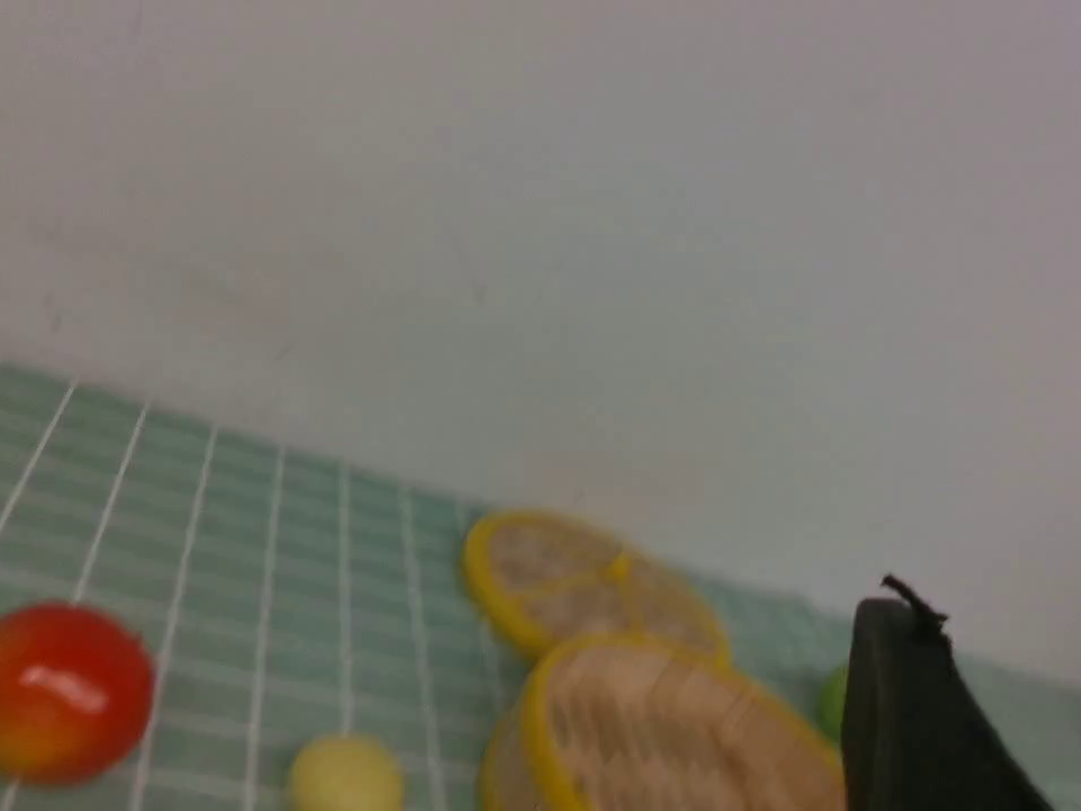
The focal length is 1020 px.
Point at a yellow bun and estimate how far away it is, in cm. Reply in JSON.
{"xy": [350, 758], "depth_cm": 49.2}
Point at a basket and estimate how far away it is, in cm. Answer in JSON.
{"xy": [641, 730], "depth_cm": 64.5}
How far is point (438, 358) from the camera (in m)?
0.776
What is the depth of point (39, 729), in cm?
40.3
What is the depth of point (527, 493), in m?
0.850
